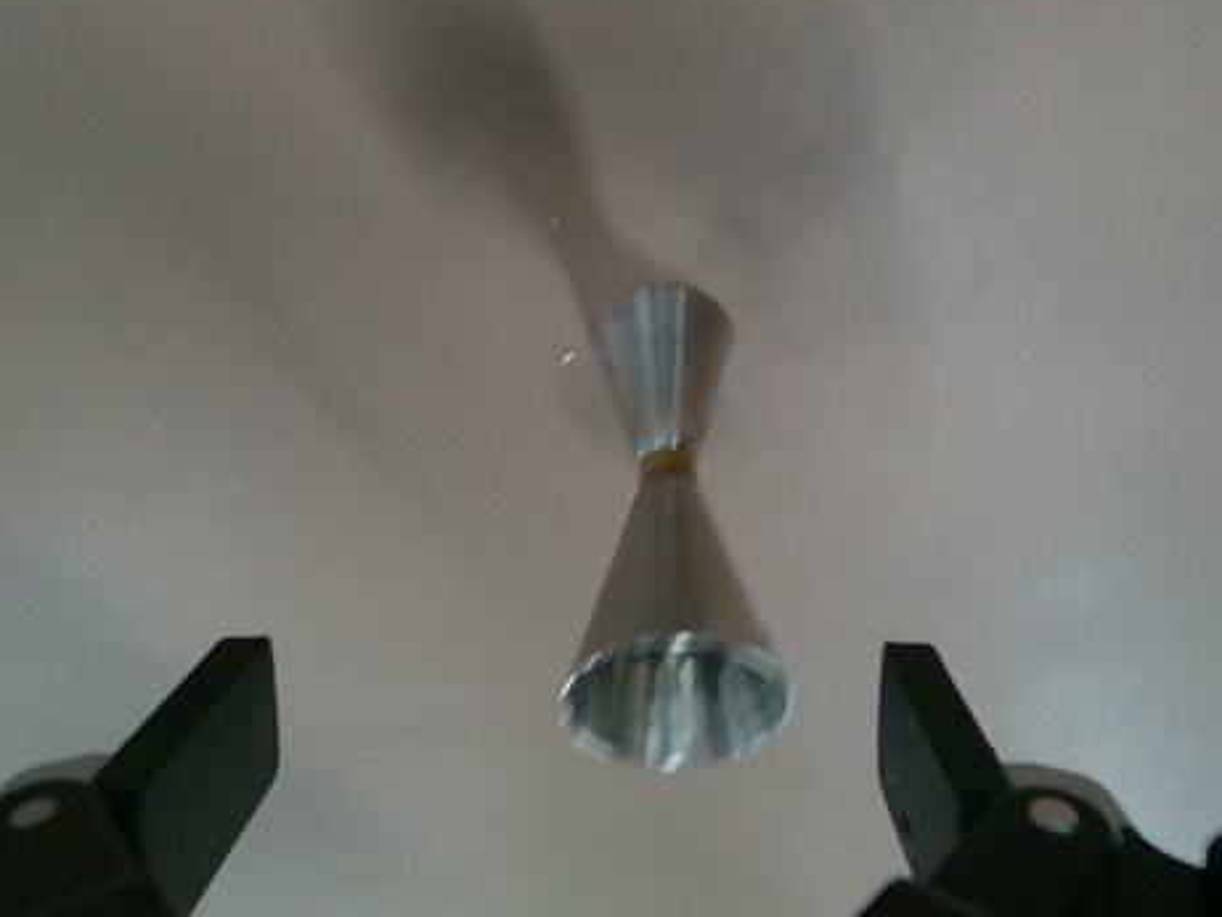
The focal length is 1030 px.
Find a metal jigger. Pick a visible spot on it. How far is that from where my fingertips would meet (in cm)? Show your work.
Where the fingertips would meet: pixel (577, 701), depth ~ 16.4 cm
Metal jigger: pixel (677, 685), depth ~ 22.2 cm
Ahead = object depth - fingertip depth = 22.2 - 16.4 = 5.8 cm
Right of the fingertips ~ 1.8 cm
Down from the fingertips ~ 1.8 cm
Straight-line distance = sqrt(ahead**2 + right**2 + down**2) = sqrt(5.8**2 + 1.8**2 + 1.8**2) = 6.3 cm
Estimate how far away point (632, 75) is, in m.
0.246
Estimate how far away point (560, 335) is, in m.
0.298
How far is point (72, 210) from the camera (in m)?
0.267
